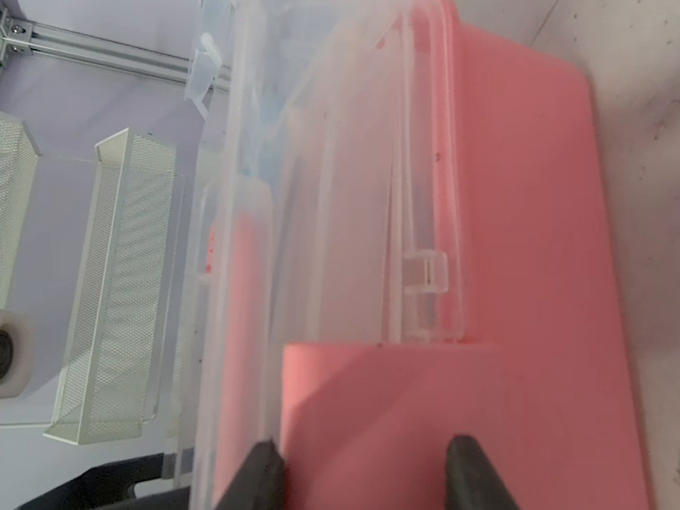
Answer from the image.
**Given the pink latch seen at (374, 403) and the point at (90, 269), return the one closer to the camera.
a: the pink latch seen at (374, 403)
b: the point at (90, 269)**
a

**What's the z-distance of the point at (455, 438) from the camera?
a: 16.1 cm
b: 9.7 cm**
b

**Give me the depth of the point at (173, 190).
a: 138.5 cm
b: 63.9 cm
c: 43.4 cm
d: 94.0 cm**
b

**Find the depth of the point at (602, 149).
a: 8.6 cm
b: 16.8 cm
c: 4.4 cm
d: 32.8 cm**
b

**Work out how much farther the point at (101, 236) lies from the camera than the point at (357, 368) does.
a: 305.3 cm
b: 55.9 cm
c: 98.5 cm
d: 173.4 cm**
b

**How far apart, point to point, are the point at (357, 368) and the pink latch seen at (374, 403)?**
0.7 cm.

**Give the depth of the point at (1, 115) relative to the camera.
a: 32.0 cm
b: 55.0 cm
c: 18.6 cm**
b

